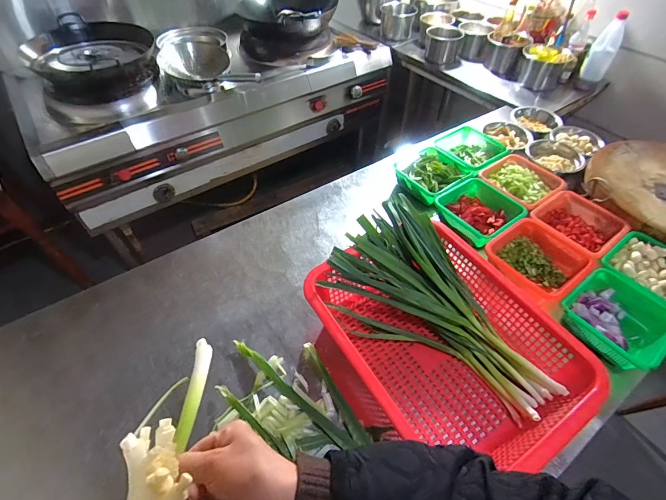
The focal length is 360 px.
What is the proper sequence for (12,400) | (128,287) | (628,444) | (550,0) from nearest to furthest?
(12,400)
(128,287)
(628,444)
(550,0)

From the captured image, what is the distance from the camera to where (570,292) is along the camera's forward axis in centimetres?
73.3

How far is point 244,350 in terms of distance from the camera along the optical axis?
66.8 centimetres

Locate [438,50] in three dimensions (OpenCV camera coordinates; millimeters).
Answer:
(458, -864, 1545)

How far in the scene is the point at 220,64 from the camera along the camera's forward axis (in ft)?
4.918

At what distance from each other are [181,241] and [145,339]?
3.621ft

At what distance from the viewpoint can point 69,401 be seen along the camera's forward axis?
616 millimetres

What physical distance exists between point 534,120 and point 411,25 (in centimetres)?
83.6

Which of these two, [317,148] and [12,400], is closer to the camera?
[12,400]

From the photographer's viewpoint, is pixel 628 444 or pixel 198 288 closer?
pixel 198 288

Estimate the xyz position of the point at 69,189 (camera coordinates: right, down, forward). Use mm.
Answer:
(-882, -203, 1190)

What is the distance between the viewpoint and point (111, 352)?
2.208 feet

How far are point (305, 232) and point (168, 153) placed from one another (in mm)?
762

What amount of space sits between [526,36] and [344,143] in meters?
0.901

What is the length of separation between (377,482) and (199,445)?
0.153 metres

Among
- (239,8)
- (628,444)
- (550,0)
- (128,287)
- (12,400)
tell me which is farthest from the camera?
(239,8)

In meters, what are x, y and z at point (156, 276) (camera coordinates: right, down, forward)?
(-0.389, 0.058, 0.783)

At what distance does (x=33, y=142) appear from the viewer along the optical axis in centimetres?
117.5

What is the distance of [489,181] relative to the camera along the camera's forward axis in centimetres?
92.1

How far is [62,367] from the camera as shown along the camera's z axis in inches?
25.51

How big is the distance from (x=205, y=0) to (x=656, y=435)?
8.399ft

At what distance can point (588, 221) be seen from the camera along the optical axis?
0.869 meters

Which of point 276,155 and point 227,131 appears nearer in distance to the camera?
point 227,131
